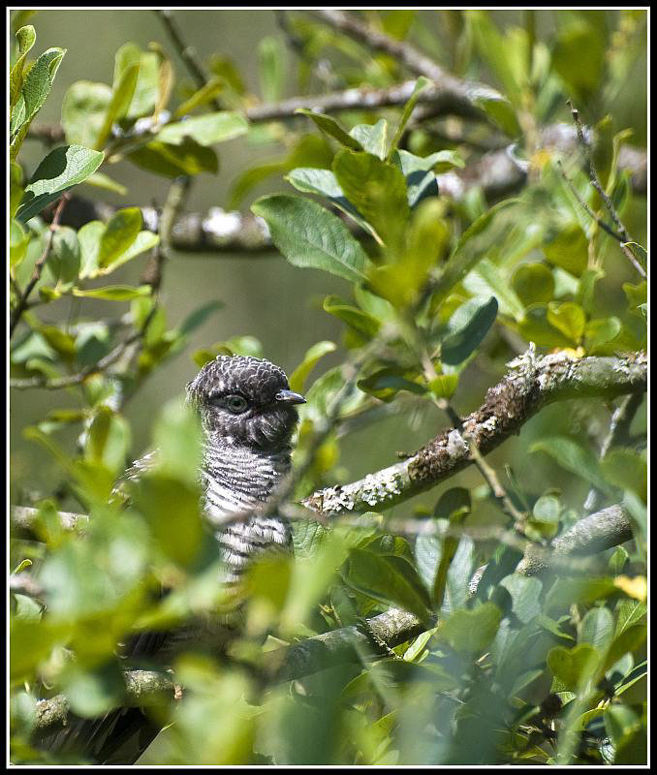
the bird at (229, 514) width (real) (inches) = 3.2
